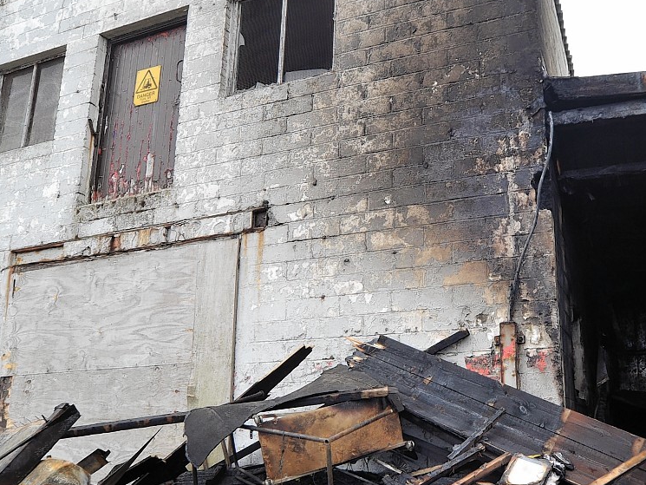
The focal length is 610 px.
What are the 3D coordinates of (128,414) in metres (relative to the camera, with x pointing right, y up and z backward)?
(-1.90, -1.73, -6.32)

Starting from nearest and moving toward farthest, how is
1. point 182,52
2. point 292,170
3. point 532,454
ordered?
point 532,454, point 292,170, point 182,52

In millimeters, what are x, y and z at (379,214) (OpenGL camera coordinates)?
(529, 244, -5516)

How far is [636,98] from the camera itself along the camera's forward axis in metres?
4.60

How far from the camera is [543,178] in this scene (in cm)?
476

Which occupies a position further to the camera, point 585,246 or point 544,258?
point 585,246

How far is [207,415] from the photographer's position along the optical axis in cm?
418

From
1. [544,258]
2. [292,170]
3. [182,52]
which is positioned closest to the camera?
[544,258]

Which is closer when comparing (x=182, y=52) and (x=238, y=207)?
(x=238, y=207)

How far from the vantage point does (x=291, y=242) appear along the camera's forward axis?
5.91m

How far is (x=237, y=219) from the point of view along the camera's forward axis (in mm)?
6265

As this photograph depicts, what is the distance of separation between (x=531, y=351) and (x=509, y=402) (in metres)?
0.61

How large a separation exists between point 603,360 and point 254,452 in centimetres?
507

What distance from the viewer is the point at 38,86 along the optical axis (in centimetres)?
851

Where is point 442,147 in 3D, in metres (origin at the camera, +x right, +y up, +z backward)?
(1.07, 0.83, -5.36)

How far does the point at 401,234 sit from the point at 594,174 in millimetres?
1814

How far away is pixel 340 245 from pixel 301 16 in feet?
8.97

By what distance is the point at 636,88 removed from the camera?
454 centimetres

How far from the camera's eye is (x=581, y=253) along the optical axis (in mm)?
6890

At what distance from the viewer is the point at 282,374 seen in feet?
16.0

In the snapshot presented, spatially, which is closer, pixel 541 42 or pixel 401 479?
pixel 401 479

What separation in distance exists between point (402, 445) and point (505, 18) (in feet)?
12.2

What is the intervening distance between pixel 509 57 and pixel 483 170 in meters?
1.02
